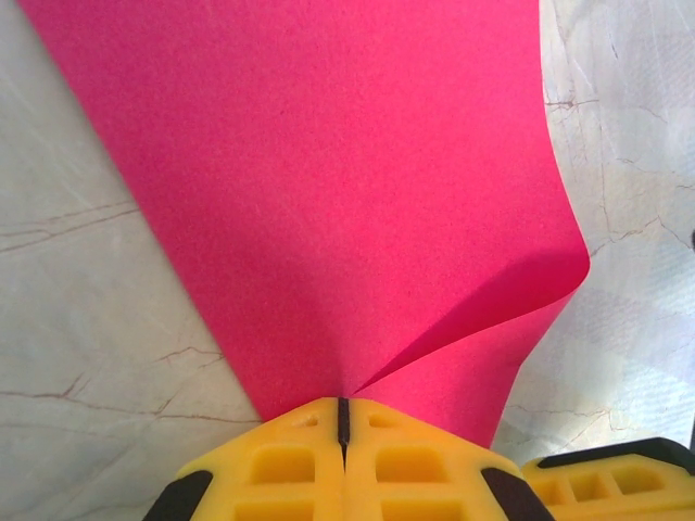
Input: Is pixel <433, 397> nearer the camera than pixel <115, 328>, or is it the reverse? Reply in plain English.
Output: Pixel <115, 328>, by the look of it.
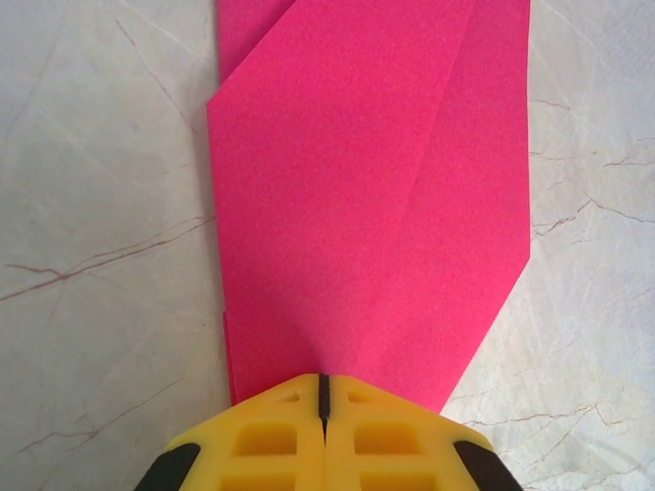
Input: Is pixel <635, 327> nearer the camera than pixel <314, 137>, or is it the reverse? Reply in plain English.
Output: Pixel <314, 137>, by the look of it.
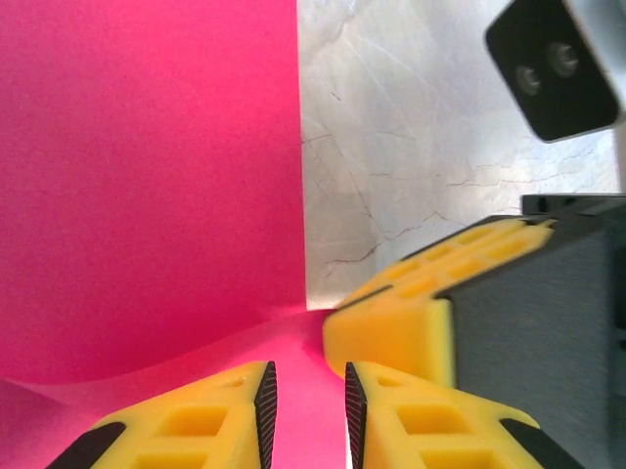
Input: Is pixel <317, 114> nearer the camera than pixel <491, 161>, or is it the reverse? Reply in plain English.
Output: Pixel <317, 114>, by the look of it.
